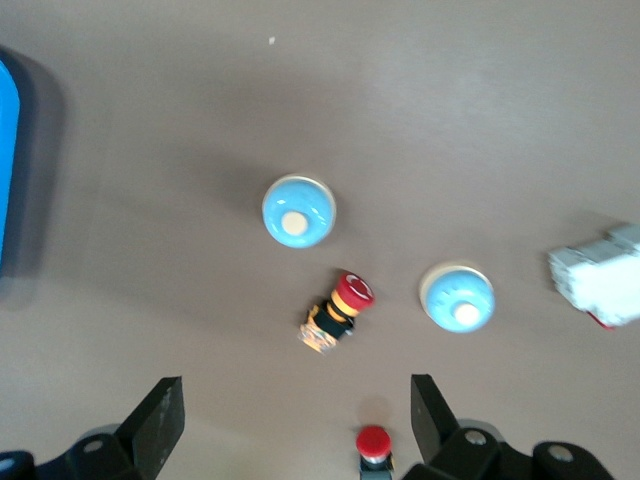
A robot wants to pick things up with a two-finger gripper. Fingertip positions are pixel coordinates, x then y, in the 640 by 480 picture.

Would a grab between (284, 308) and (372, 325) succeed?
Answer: Yes

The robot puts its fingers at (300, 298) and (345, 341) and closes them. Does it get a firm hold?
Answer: Yes

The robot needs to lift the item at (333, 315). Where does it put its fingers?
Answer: [[312, 292], [361, 326]]

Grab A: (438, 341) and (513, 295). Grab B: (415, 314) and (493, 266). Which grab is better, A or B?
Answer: B

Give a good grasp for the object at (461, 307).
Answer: [[415, 311], [498, 274]]

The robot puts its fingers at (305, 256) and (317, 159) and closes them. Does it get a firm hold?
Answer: Yes

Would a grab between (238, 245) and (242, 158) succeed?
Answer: No

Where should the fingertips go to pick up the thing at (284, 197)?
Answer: [[256, 189], [342, 226]]

